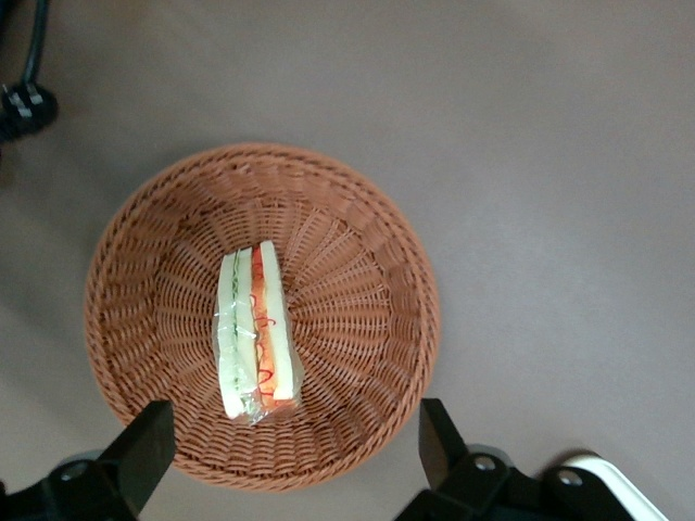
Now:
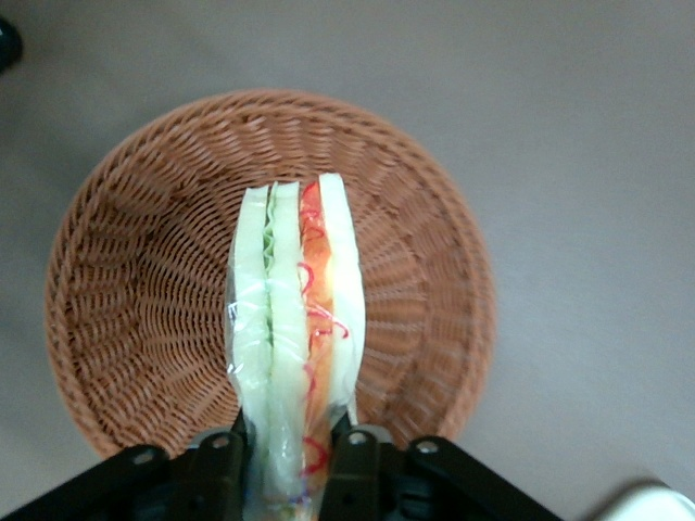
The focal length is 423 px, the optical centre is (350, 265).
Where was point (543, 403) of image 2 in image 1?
[491, 388]
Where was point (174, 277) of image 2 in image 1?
[183, 290]
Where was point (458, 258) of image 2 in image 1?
[409, 272]
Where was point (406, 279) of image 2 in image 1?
[372, 288]
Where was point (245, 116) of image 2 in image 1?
[235, 165]
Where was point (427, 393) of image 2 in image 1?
[389, 381]
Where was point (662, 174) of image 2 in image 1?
[587, 195]
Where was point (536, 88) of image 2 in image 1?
[478, 126]
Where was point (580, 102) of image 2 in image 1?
[515, 137]
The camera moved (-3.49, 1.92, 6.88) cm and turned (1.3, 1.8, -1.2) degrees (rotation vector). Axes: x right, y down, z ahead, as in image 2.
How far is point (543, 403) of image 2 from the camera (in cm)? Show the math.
Match in image 1: (491, 388)
Lens distortion: small
Corrected for the turn = (491, 388) rotated by (-1.3, -1.8, 1.2) degrees = (475, 400)
Parallax in x = 475 - 543 = -68 px
Pixels from centre = 475 - 350 = 125 px
Depth = (focal length × move right - pixels from centre × move ahead) / parallax = (423 × (-3.49) - 125 × 6.88) / (-68) = (-1476.27 - 860) / (-68) = -2336.27 / (-68) = 34.4 cm
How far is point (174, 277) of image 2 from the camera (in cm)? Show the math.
Match in image 1: (183, 290)
Lens distortion: small
Corrected for the turn = (183, 290) rotated by (-1.3, -1.8, 1.2) degrees = (167, 296)
Parallax in y = 296 - 277 = 19 px
Pixels from centre = 296 - 265 = 31 px
Depth = (focal length × move down - pixels from centre × move ahead) / parallax = (423 × 1.92 - 31 × 6.88) / 19 = (812.16 - 213.28) / 19 = 598.88 / 19 = 31.5 cm
